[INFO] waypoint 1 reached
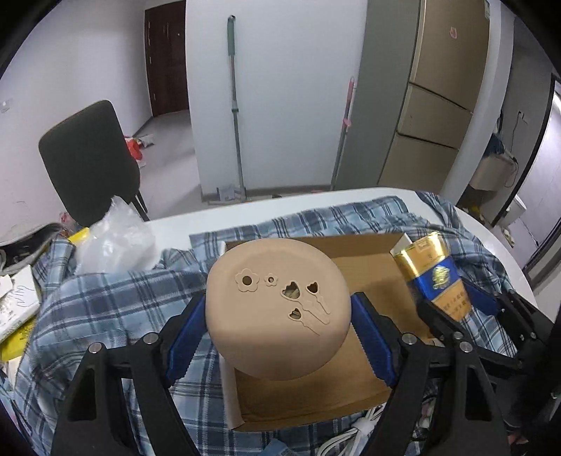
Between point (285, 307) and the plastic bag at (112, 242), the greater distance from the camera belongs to the plastic bag at (112, 242).
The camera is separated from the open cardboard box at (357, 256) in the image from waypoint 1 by 27.4 centimetres.
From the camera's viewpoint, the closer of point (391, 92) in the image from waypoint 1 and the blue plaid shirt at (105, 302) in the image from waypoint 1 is the blue plaid shirt at (105, 302) in the image from waypoint 1.
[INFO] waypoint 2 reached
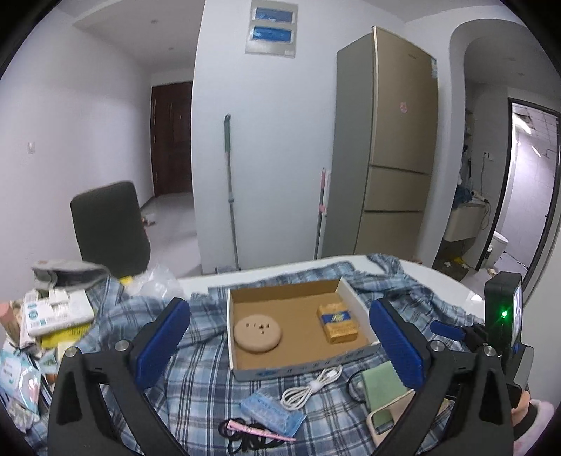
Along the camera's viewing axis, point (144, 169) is 299.9 centimetres out.
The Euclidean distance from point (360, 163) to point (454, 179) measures 94.4 centimetres.
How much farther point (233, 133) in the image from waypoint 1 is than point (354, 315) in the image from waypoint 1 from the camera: 99.7 centimetres.
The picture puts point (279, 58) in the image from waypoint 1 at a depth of 82.7 centimetres.
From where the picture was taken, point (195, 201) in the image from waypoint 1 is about 146.8 centimetres away.
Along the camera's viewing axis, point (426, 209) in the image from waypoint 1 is 37.7 centimetres out.
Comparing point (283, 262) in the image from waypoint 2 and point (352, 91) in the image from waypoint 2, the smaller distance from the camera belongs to point (352, 91) in the image from waypoint 2.
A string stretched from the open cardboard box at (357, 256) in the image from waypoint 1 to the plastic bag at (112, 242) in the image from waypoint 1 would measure 31.5 centimetres.
